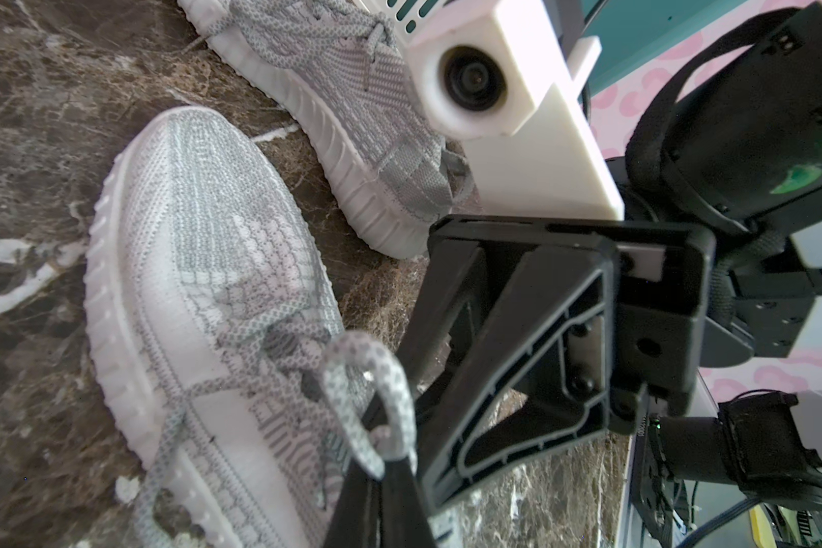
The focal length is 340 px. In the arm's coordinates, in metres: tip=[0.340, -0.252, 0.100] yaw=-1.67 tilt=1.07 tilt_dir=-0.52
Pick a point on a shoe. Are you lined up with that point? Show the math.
Shoe: pixel (307, 47)
Where the gripper would land, going straight down: (271, 453)
Gap right in the picture ≈ -0.028 m (as if seen from straight overhead; perspective puts the point's pixel right of the landing spot)
Gap up in the picture ≈ 0.172 m
Picture right, in the arm's axes = (cos(yaw), sin(yaw)) = (cos(-1.67), sin(-1.67)) = (-0.099, -0.995)
Picture up, in the arm's axes = (-sin(yaw), cos(yaw)) = (0.995, -0.099)
Move = gap right · picture right + gap up · picture up = -0.028 · (-0.099, -0.995) + 0.172 · (0.995, -0.099) = (0.174, 0.011) m
Target = tip + move = (0.340, -0.252) + (0.174, 0.011) = (0.514, -0.241) m
Length of the move = √(0.174² + 0.011²) = 0.174 m
Lined up (within 0.02 m)? 0.174 ≥ 0.02, so no
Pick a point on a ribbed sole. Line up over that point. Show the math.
Ribbed sole: pixel (392, 232)
Where the gripper would land, going straight down: (271, 453)
Gap right in the picture ≈ 0.047 m
Gap up in the picture ≈ 0.110 m
Picture right, in the arm's axes = (cos(yaw), sin(yaw)) = (cos(-1.67), sin(-1.67)) = (-0.099, -0.995)
Picture up, in the arm's axes = (-sin(yaw), cos(yaw)) = (0.995, -0.099)
Move = gap right · picture right + gap up · picture up = 0.047 · (-0.099, -0.995) + 0.110 · (0.995, -0.099) = (0.105, -0.058) m
Target = tip + move = (0.340, -0.252) + (0.105, -0.058) = (0.445, -0.310) m
Length of the move = √(0.105² + (-0.058)²) = 0.120 m
Lined up already (within 0.02 m)? 0.120 ≥ 0.02, so no
